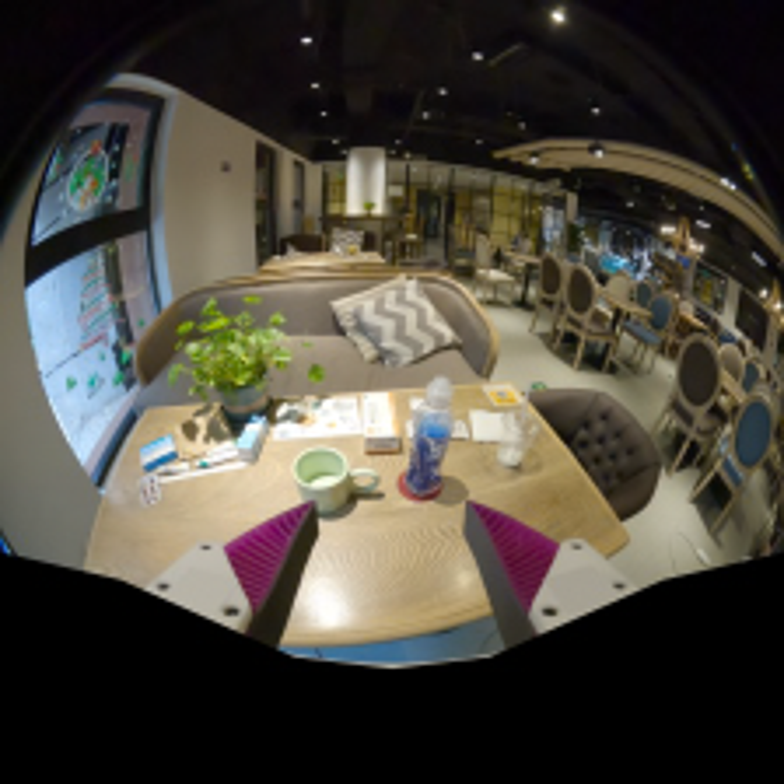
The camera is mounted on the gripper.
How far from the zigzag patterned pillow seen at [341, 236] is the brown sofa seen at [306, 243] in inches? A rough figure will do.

About 19 inches apart.

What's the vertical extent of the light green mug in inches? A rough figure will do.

It's 3 inches tall.

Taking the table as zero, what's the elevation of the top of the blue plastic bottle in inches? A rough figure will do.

Its top is 9 inches up.

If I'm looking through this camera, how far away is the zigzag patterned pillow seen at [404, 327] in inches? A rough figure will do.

It's about 57 inches away.

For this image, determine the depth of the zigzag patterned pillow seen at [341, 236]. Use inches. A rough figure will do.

Close to 142 inches.

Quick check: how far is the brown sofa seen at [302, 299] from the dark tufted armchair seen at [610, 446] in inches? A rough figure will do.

64 inches

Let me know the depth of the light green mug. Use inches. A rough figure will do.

23 inches, roughly.

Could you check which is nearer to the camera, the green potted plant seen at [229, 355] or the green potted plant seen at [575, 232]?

The green potted plant seen at [229, 355] is nearer.

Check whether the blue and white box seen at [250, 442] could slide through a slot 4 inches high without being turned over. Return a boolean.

True

